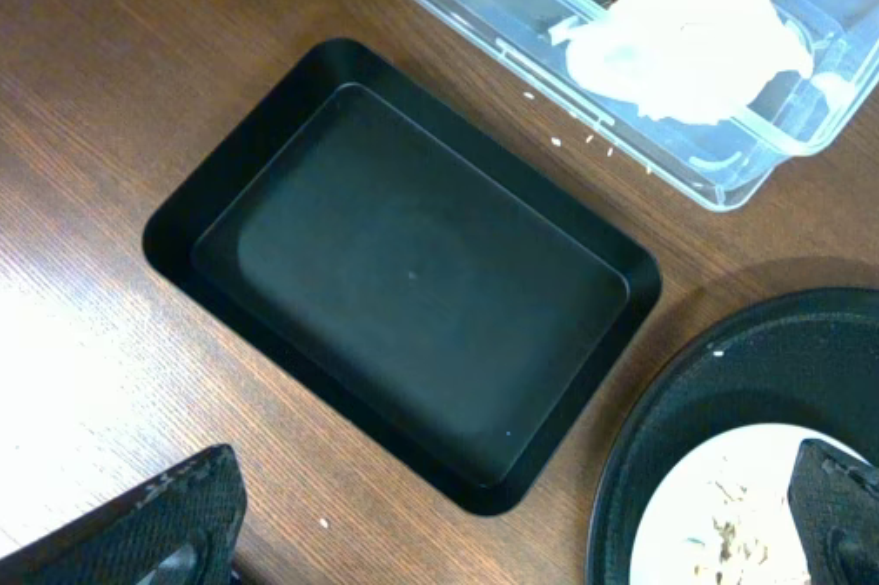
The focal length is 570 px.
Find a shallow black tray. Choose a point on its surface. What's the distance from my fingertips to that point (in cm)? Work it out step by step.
Where the fingertips would meet: pixel (516, 472), depth ≈ 9.5 cm
Shallow black tray: pixel (444, 296), depth ≈ 37.4 cm
Forward = object depth − fingertip depth = 37.4 − 9.5 = 27.9 cm
Right of the fingertips ≈ -5.0 cm
Down from the fingertips ≈ -1.8 cm
Straight-line distance = √(forward² + right² + down²) = √(27.9² + (-5.0)² + (-1.8)²) = 28.4 cm
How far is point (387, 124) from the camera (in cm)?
39.5
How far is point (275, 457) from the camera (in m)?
0.345
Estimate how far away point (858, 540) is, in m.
0.078
